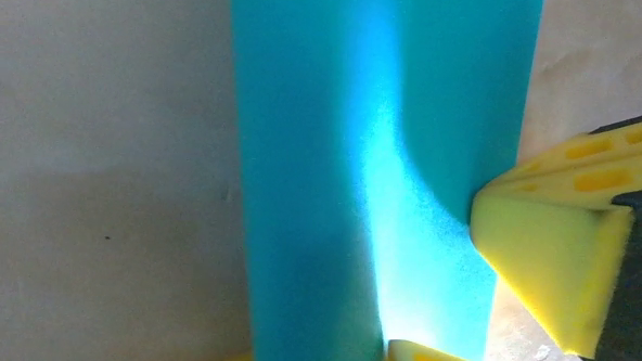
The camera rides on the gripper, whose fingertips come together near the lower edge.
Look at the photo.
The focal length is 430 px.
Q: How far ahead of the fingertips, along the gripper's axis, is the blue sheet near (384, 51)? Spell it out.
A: one centimetre
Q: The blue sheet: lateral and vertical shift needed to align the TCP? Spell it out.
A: right: one centimetre; up: six centimetres
